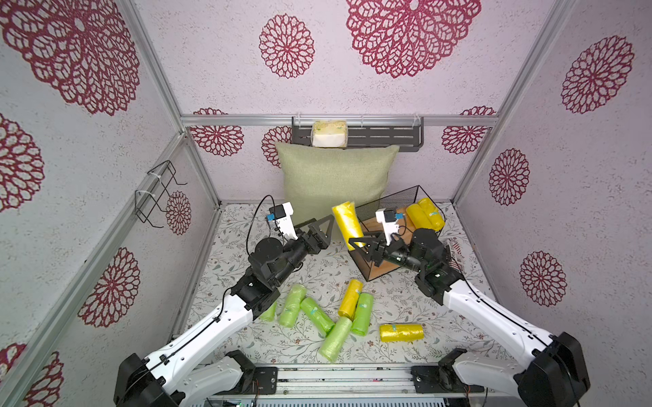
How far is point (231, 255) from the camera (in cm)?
104.9
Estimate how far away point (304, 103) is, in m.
0.92
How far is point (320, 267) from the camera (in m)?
1.01
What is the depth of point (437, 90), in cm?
88.2
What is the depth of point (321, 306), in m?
0.91
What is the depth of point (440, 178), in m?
1.19
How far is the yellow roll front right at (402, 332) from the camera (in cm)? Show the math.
True size ~ 13.6 cm
Endpoints: (380, 332), (423, 332)
Size in the image = 423 - 380 = 43 px
Focal length ~ 250 px
Depth = focal length * true size / size in the image = 250 * 13.6 / 43 = 79.1 cm
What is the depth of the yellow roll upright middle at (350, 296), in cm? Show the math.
True size ~ 13.5 cm
Endpoints: (344, 314), (356, 279)
Size in the image = sqrt((356 - 344)**2 + (314 - 279)**2) = 37 px
Depth = focal length * true size / size in the image = 250 * 13.5 / 37 = 91.2 cm
